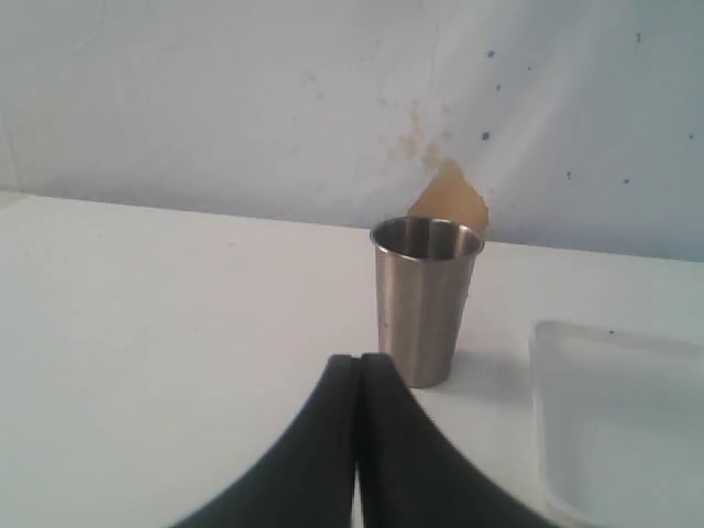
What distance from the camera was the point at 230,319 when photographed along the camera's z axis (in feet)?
1.740

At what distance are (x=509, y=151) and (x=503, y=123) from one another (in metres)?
0.038

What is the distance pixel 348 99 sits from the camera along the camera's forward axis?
727 mm

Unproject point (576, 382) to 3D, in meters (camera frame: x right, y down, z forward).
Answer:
(0.188, 0.118, 0.453)

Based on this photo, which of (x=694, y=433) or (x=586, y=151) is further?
(x=586, y=151)

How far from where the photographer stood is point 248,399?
424 millimetres

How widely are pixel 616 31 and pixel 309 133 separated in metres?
0.399

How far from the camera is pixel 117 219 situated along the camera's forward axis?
755mm

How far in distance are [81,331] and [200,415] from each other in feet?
0.556

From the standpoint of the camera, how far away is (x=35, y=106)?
80.5 cm

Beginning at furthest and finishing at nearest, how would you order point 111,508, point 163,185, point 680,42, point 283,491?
point 163,185 → point 680,42 → point 111,508 → point 283,491

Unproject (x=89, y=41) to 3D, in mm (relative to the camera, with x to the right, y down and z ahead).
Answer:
(-358, -272, 751)

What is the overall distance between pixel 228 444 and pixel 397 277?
0.167 m

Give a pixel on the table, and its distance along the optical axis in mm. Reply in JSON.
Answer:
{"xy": [166, 331], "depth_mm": 505}

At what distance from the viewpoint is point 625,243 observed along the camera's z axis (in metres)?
0.744

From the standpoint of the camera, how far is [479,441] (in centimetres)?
39.4

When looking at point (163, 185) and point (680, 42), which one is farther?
point (163, 185)

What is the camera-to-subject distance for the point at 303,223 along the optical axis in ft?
2.552
